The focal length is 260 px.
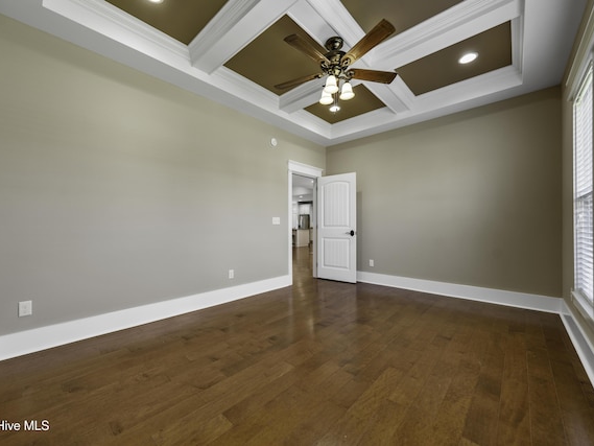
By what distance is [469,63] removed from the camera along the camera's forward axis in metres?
3.11

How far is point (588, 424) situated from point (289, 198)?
12.5 feet

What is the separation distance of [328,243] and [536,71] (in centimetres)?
354

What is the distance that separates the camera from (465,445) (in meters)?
1.26

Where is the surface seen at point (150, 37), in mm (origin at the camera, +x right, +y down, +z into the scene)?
(-1457, -1847, 2495)

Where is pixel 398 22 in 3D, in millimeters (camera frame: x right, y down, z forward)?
(954, -1899, 2464)

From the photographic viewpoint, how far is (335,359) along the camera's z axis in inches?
79.8

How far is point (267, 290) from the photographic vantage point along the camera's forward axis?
4.05m

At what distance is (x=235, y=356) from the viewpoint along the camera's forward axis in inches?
80.8

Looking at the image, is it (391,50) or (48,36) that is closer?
(48,36)

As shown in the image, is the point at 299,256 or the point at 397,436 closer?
the point at 397,436

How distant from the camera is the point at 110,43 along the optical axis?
7.62ft

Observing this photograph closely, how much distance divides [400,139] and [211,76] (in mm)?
3134

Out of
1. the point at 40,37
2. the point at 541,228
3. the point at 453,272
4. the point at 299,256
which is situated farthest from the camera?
the point at 299,256

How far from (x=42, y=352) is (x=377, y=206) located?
4.64 meters

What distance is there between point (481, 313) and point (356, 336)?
5.83 ft

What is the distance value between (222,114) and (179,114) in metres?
0.64

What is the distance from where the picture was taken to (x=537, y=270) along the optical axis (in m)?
3.30

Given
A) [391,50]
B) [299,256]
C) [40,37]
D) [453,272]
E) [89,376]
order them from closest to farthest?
1. [89,376]
2. [40,37]
3. [391,50]
4. [453,272]
5. [299,256]

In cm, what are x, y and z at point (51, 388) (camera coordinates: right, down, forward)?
(-160, 107, 161)

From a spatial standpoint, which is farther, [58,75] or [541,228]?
[541,228]

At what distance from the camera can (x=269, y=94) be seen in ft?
12.1

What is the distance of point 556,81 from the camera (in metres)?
3.14
